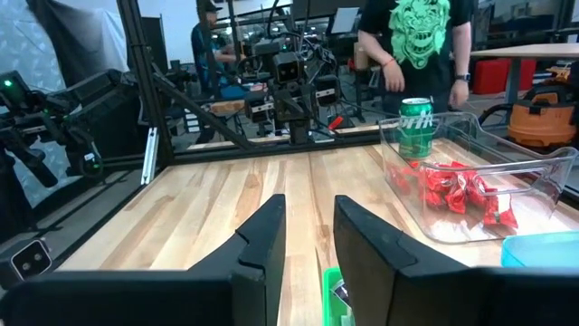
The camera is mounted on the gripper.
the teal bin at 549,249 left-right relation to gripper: right
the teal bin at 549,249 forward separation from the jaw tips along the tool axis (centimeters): 12.0
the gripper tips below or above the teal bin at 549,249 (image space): above
